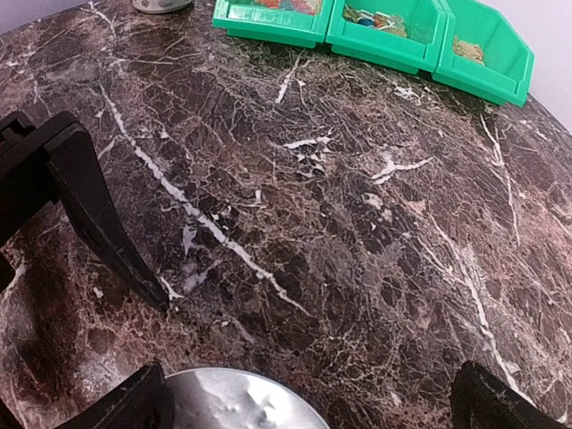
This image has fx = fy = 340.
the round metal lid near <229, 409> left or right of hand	left
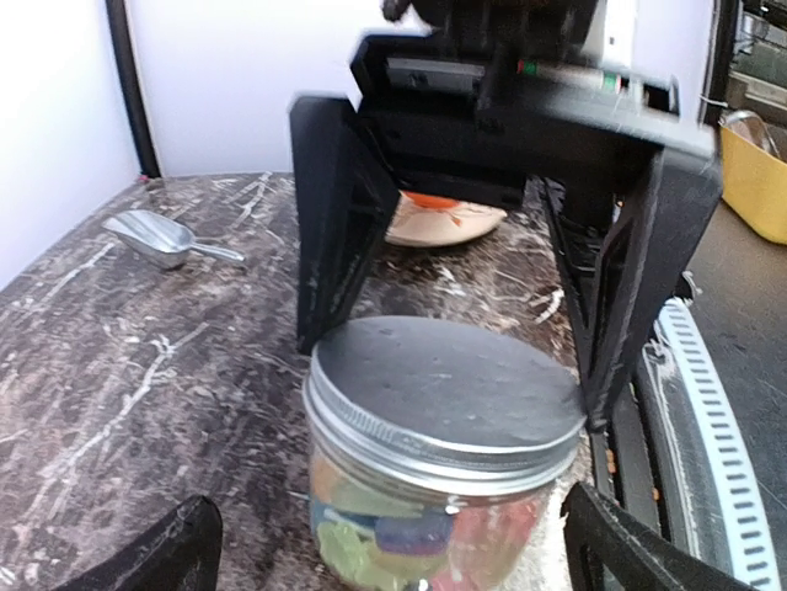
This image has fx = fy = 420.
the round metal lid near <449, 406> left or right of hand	right
